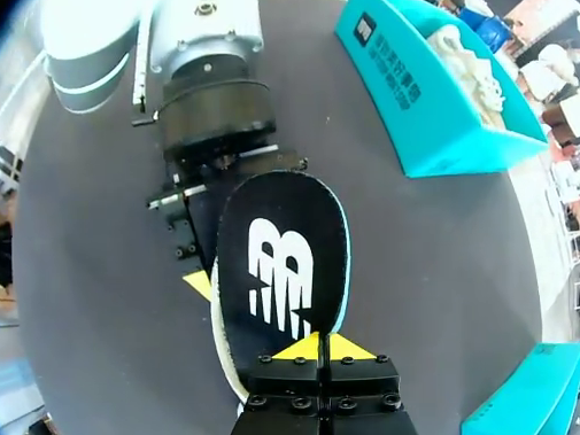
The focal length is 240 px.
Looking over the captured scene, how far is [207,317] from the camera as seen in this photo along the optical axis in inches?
8.68

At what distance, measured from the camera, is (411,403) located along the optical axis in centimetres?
21.4

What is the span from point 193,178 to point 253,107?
0.270 ft

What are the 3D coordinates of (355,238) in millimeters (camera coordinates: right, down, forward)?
(74, 23, 268)

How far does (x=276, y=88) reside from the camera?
314 millimetres

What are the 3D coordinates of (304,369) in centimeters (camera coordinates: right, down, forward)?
(0.4, 5.5, 7.6)

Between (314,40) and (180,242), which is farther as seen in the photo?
(314,40)

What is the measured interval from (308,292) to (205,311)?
152 millimetres

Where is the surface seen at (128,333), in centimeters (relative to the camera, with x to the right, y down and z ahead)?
(-18.5, 11.7, 20.0)

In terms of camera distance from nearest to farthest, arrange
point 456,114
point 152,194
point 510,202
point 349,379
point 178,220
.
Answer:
point 349,379 → point 178,220 → point 456,114 → point 152,194 → point 510,202

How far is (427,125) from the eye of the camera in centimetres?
24.4

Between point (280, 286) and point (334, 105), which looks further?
point (334, 105)

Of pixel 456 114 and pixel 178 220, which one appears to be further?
pixel 456 114

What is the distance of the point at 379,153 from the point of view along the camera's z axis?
1.010 ft

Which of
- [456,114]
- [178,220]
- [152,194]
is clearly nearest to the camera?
[178,220]

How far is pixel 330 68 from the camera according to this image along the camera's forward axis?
0.35 metres

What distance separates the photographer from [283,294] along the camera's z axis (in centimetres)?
12.2

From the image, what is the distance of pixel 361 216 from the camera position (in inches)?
10.88

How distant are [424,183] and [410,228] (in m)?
0.08

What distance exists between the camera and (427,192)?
30.4 centimetres

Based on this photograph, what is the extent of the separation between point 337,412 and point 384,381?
2.1 cm

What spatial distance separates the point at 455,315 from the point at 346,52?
48.1cm

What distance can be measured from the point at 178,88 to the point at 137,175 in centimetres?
16.0
